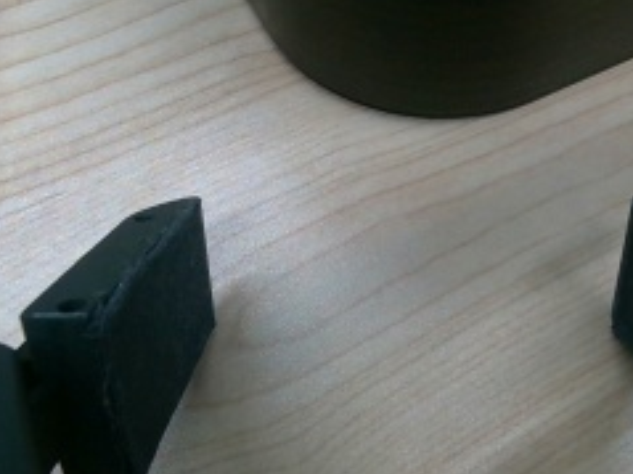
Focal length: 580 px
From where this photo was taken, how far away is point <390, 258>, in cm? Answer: 10.6 cm
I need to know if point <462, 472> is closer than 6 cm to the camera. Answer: no
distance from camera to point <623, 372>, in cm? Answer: 9.3 cm
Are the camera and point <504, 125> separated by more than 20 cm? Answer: no
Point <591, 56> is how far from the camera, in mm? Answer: 114 mm
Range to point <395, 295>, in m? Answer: 0.103 m
